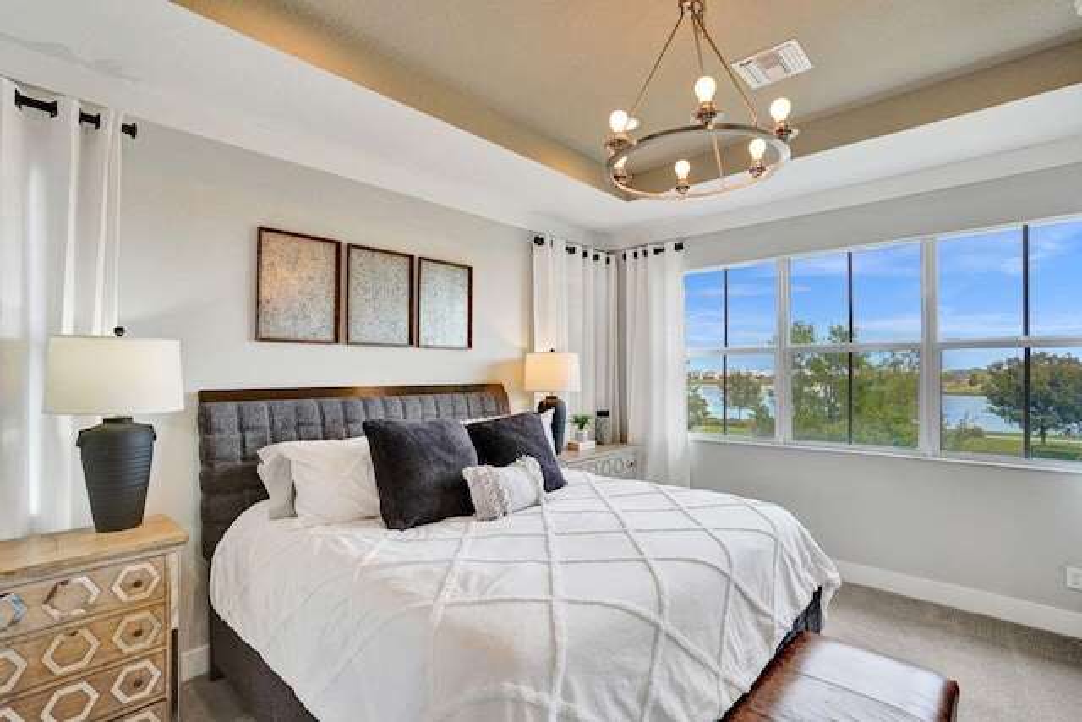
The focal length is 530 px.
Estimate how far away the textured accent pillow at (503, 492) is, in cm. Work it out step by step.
Opposite edges: (470, 496), (543, 478)
Actual size: about 32.5 cm
Size in pixels = sqrt((543 - 470)^2 + (496 - 478)^2) = 75 px
Distance = focal length * actual size / size in pixels = 530 * 32.5 / 75 = 229.7 cm
